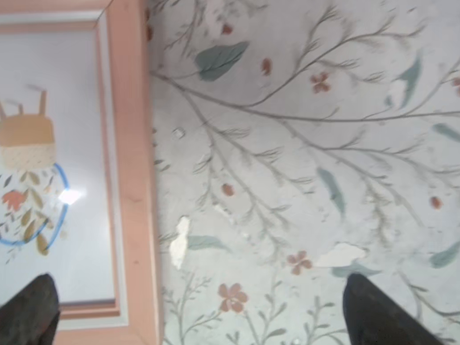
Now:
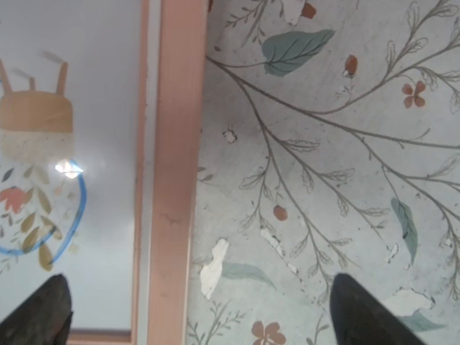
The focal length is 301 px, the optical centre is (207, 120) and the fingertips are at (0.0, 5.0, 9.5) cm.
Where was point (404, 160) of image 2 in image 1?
[321, 135]
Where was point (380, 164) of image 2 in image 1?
[302, 141]
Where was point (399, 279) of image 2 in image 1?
[334, 235]
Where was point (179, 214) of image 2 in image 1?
[139, 194]
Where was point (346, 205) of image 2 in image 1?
[280, 177]
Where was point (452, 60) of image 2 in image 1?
[345, 52]
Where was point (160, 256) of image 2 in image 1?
[129, 230]
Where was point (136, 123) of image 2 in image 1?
[100, 129]
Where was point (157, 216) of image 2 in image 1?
[123, 198]
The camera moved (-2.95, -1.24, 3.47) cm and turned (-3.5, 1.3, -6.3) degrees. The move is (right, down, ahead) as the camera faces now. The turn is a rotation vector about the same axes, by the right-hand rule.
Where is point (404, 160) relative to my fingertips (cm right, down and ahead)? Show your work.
In image 1: (321, 135)
Lens distortion: small
Without the rotation = (321, 135) rotated by (3.5, -1.3, 6.3) degrees = (312, 129)
Parallax in x = 312 - 404 = -92 px
Pixels from centre = 312 - 207 = 105 px
Depth = (focal length * move right - pixels from centre * move ahead) / parallax = (301 * (-2.95) - 105 * 3.47) / (-92) = (-887.95 - 364.35) / (-92) = -1252.3 / (-92) = 13.6 cm
Right of the camera = (x - centre x) * depth / focal length = (404 - 207) * 13.6 / 301 = 8.9 cm
Down from the camera = (y - centre y) * depth / focal length = (160 - 120) * 13.6 / 301 = 1.8 cm
From the fingertips = (right, down, depth) - fingertips = (8.9, 1.8, 13.6) - (0.0, 5.0, 9.5) = (8.9, -3.2, 4.1) cm
Would the fingertips close on that exact spot? no
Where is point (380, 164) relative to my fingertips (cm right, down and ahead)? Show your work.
In image 1: (302, 141)
Lens distortion: small
Without the rotation = (302, 141) rotated by (3.5, -1.3, 6.3) degrees = (292, 132)
Parallax in x = 292 - 380 = -88 px
Pixels from centre = 292 - 207 = 85 px
Depth = (focal length * move right - pixels from centre * move ahead) / parallax = (301 * (-2.95) - 85 * 3.47) / (-88) = (-887.95 - 294.95) / (-88) = -1182.9 / (-88) = 13.4 cm
Right of the camera = (x - centre x) * depth / focal length = (380 - 207) * 13.4 / 301 = 7.7 cm
Down from the camera = (y - centre y) * depth / focal length = (164 - 120) * 13.4 / 301 = 2.0 cm
From the fingertips = (right, down, depth) - fingertips = (7.7, 2.0, 13.4) - (0.0, 5.0, 9.5) = (7.7, -3.0, 3.9) cm
Would the fingertips close on that exact spot? no
